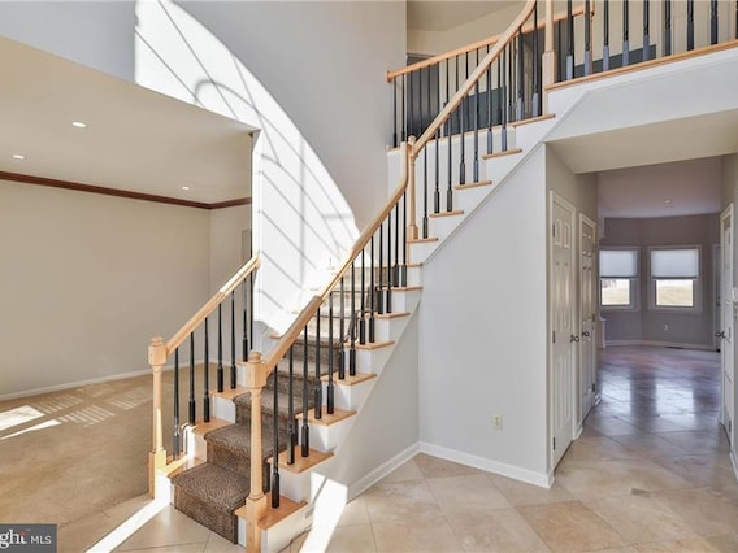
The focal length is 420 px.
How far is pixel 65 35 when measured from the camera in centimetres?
231

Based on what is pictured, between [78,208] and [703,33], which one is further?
[78,208]

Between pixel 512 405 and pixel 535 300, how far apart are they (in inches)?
30.5

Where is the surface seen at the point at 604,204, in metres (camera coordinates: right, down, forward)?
(4.35, -1.32, 7.51)

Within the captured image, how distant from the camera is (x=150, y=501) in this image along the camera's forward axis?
106 inches

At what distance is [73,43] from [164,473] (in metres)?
2.59

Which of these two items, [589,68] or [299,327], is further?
[589,68]

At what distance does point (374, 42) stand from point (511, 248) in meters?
3.13

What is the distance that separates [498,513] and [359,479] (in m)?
0.89

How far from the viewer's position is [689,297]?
339 inches

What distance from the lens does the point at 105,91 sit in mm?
2674

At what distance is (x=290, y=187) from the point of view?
364 centimetres

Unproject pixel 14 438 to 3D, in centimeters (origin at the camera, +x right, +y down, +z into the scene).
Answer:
(-317, 145, 385)

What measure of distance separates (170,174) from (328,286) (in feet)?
10.7

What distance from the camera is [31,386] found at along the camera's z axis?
17.0 feet

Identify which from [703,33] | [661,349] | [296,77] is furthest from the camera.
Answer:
[661,349]

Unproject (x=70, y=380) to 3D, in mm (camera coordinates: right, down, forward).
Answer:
(-3829, 1347, 5499)

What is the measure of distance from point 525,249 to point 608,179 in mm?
3900

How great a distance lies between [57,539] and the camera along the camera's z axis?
2333 mm

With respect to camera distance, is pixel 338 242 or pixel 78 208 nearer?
pixel 338 242

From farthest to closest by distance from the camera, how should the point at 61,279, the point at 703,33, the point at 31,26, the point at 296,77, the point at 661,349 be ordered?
the point at 661,349
the point at 61,279
the point at 703,33
the point at 296,77
the point at 31,26

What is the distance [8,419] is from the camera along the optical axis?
4355 mm

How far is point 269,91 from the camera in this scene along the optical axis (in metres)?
3.48
